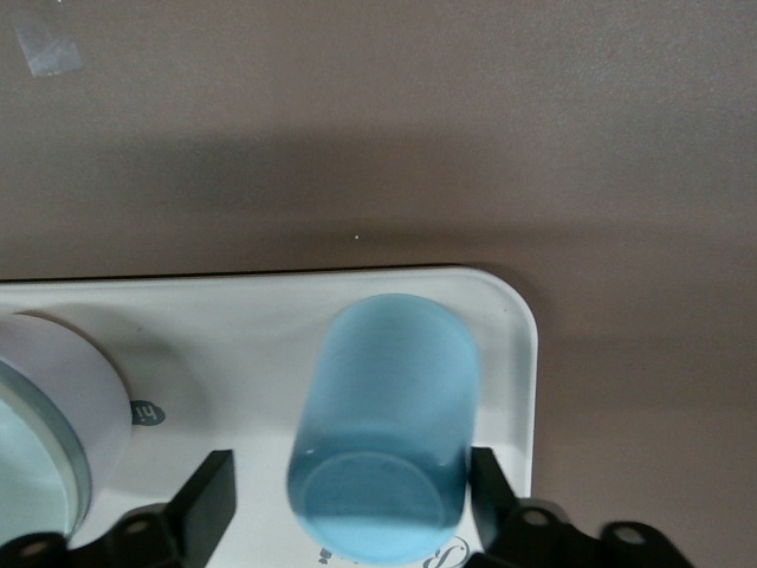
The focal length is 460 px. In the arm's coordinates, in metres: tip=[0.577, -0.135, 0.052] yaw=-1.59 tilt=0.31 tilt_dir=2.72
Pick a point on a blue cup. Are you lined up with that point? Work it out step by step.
Blue cup: pixel (376, 476)
Spot straight below the gripper: (353, 462)
Error right in the picture ~ 0.014 m
Error up in the picture ~ 0.021 m (as if seen from straight overhead; perspective puts the point's pixel below the landing spot)
Picture right, in the arm's axes = (cos(yaw), sin(yaw)) = (cos(-1.59), sin(-1.59)) = (-0.019, -1.000)
Picture up, in the arm's axes = (-sin(yaw), cos(yaw)) = (1.000, -0.019)
Move = error right * picture right + error up * picture up = 0.014 * (-0.019, -1.000) + 0.021 * (1.000, -0.019) = (0.021, -0.014) m
New position = tip + move = (0.577, -0.135) + (0.021, -0.014) = (0.598, -0.149) m
Distance to move = sqrt(0.021**2 + (-0.014)**2) = 0.025 m
Lined up (within 0.02 m)? 0.025 >= 0.02, so no
